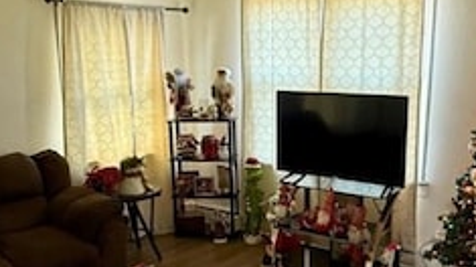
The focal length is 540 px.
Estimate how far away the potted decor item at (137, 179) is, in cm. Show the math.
Opposite edges: (135, 155), (135, 198)
Physical span: about 34.0 cm
Span in the image = 198 - 155 = 43 px
Depth = focal length * physical span / span in the image = 540 * 34.0 / 43 = 427.0 cm
